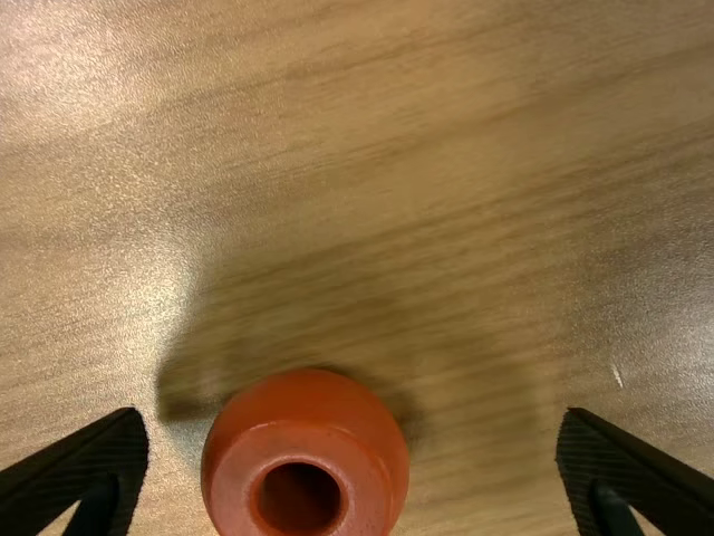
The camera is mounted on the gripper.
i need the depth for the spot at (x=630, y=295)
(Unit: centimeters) 9.5 centimeters
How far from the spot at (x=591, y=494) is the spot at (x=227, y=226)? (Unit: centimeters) 8.4 centimeters
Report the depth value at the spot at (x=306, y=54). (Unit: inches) 3.3 inches
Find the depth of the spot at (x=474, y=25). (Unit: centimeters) 8.3 centimeters
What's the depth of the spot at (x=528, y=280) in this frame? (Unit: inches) 3.7 inches
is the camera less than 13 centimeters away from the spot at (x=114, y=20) yes
